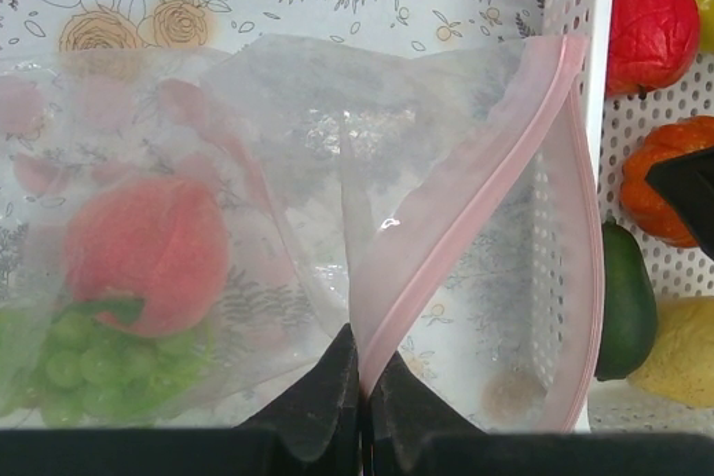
**Question:** When the pink fruit at pixel (150, 240) is dragged toward the photo's centre, which side of it trails, right or left?
**Answer:** Left.

**Question:** If you swept your gaze across the photo from one side edge to the other, which edge, left or right, should you start from to reach the pink fruit at pixel (150, 240) as late as possible?
**Answer:** Right.

